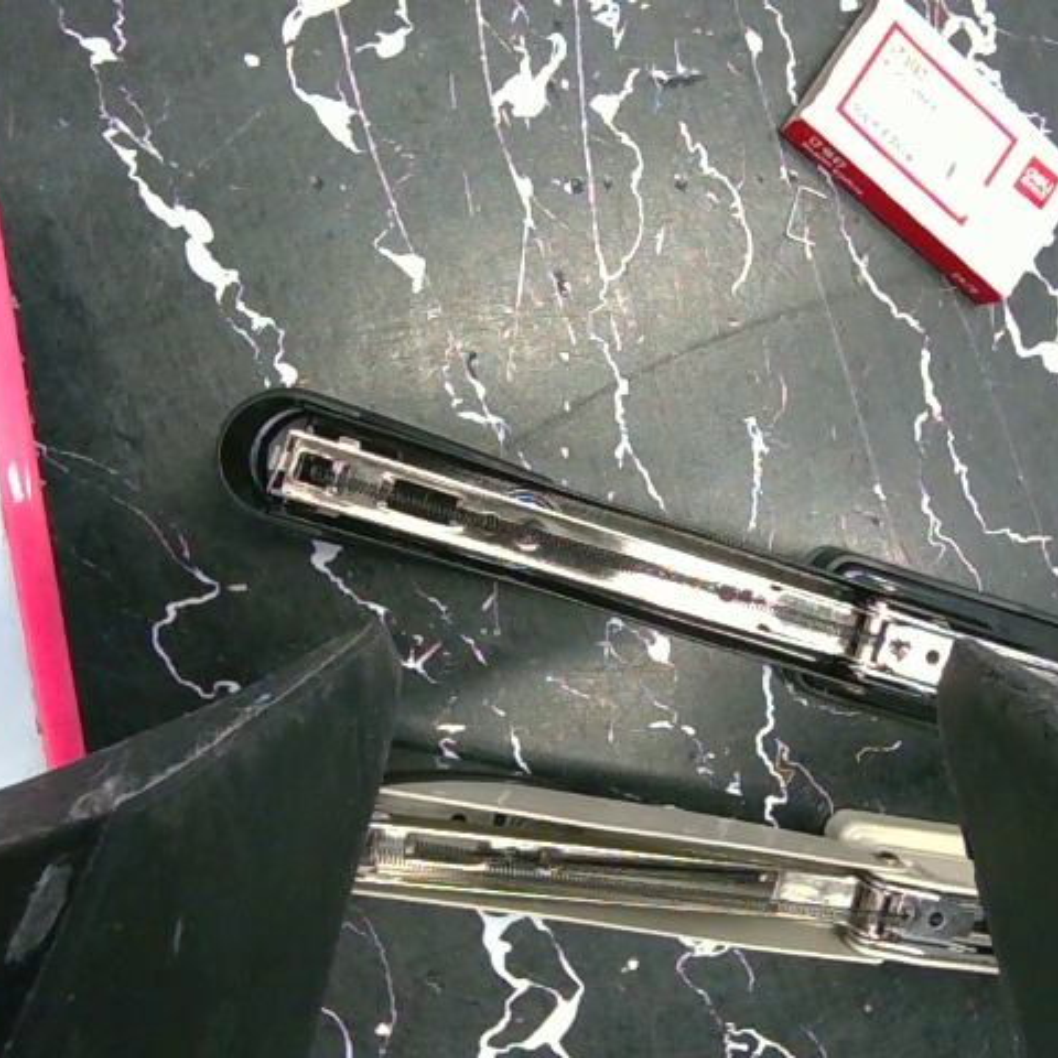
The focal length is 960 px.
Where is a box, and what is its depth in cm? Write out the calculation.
Location: (909, 126)
Opposite edges: (834, 60), (1045, 242)
Apparent size = √((1045 - 834)² + (242 - 60)²) = 279 px
True size ≈ 6.9 cm
Depth = focal length × true size / apparent size = 960 × 6.9 / 279 = 23.7 cm
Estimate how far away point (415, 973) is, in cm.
22.6
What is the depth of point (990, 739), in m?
0.123
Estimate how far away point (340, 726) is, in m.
0.126
